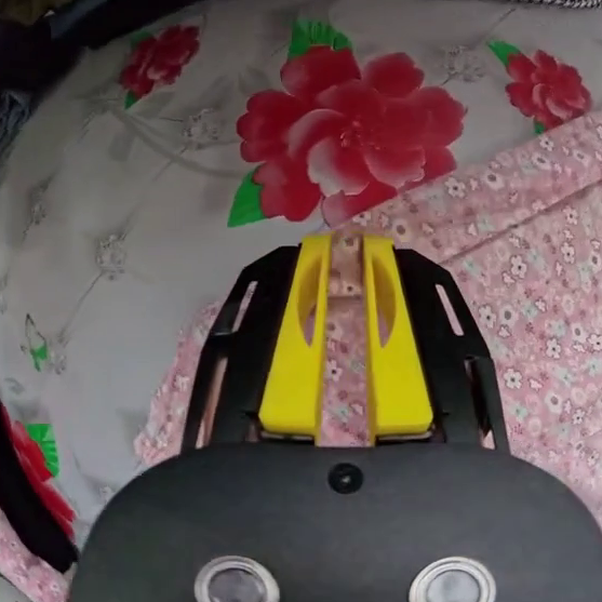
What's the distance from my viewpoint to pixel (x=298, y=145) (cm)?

16.7

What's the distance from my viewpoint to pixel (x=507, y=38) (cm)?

12.9

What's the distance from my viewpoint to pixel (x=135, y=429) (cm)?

20.7

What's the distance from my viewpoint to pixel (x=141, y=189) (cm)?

18.9

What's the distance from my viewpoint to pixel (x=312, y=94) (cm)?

16.2

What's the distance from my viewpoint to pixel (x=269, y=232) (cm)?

17.5

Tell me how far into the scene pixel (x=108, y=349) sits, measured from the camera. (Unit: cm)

20.4

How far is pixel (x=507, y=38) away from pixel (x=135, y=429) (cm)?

40.1

